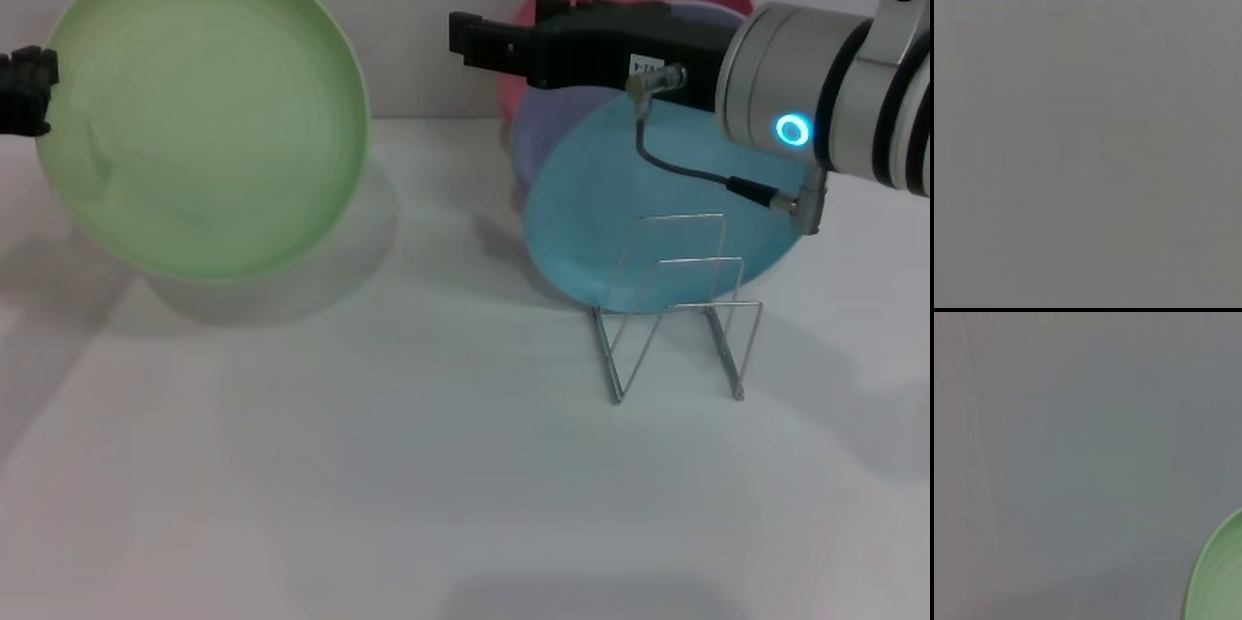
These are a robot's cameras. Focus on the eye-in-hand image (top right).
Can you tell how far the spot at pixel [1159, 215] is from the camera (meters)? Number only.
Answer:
0.46
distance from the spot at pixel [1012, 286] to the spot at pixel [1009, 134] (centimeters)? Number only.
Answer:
12
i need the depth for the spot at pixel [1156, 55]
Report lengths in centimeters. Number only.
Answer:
43
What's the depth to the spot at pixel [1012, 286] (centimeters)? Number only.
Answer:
55
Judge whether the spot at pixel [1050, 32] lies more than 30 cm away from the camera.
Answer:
Yes
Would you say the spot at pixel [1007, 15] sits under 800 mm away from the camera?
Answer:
Yes
